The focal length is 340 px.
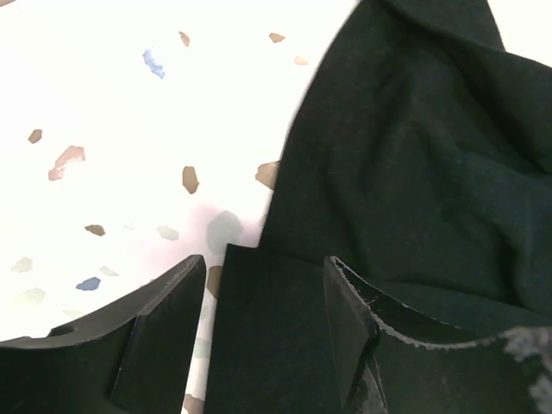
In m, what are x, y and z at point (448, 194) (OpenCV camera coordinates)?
(0.089, -0.008, 0.179)

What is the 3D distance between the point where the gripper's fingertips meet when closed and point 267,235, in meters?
0.033

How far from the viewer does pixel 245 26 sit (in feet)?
0.539

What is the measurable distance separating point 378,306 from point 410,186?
10.9 cm

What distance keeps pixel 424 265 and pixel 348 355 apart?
0.395 ft

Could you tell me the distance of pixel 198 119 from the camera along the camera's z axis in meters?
0.165

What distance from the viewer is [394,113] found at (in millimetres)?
168

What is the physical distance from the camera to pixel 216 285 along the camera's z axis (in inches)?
7.06

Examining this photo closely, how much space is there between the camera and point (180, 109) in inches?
6.42

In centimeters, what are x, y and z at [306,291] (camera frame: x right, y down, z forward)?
(1.4, 4.6, 18.9)

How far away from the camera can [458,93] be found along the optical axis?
0.598 feet

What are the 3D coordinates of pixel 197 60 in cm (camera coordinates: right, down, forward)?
(-4.0, -7.2, 16.2)

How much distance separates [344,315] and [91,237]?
12.8 cm

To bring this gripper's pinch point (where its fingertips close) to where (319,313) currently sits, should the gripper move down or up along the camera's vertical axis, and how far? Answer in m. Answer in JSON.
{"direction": "down", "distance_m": 0.035}

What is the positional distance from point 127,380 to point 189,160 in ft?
0.373

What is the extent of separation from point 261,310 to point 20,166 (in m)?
0.136

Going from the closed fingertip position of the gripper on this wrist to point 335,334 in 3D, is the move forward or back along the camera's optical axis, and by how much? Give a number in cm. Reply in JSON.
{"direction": "back", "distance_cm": 2.9}

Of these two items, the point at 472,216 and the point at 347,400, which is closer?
the point at 347,400

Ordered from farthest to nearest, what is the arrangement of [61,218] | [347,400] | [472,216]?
[472,216] → [61,218] → [347,400]

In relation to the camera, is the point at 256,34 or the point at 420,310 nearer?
the point at 256,34

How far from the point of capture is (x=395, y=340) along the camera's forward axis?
0.065 m

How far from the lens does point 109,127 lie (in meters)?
0.157

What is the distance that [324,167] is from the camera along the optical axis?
0.584 feet

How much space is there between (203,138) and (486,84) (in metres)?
0.148

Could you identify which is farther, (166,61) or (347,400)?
(166,61)

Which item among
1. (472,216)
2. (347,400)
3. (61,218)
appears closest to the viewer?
(347,400)

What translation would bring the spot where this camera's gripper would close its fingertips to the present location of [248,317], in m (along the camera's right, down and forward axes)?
(-0.010, 0.035, 0.036)
